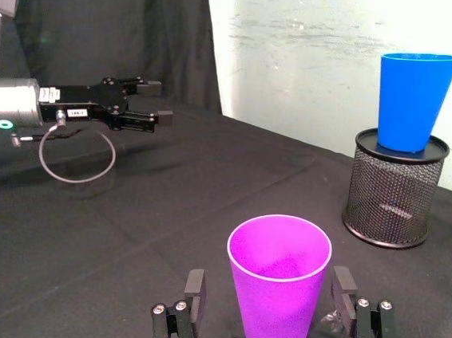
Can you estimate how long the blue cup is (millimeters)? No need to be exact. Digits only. 91
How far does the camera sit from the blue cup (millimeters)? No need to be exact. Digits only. 254
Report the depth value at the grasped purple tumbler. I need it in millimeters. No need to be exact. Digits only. 227
